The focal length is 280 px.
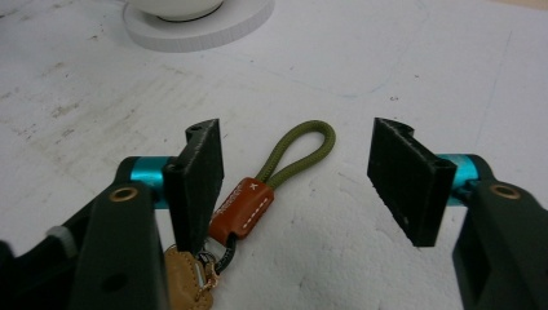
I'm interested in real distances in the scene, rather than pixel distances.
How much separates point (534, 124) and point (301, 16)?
0.716 ft

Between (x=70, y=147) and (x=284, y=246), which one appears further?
(x=70, y=147)

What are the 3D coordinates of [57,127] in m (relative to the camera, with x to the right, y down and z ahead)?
(-0.172, -0.022, 0.222)

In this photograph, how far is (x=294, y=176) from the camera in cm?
17.5

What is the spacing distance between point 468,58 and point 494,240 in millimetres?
225

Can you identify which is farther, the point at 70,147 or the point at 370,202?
the point at 70,147

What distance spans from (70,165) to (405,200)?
21.4 cm

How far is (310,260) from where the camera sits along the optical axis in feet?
0.47

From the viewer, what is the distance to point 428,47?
24.2 centimetres

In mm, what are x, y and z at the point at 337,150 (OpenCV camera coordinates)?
(42, -3, 184)

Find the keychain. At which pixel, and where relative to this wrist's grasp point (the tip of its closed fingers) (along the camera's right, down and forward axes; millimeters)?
[242,209], offset (-26, 23, 39)

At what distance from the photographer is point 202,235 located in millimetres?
89

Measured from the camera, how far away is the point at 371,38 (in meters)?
0.26

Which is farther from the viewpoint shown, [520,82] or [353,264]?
[520,82]

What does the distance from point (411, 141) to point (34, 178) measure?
0.768 ft

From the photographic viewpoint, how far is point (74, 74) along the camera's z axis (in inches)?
10.44

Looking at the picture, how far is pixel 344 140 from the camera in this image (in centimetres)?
18.9

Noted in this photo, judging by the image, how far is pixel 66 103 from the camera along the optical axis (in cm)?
23.8
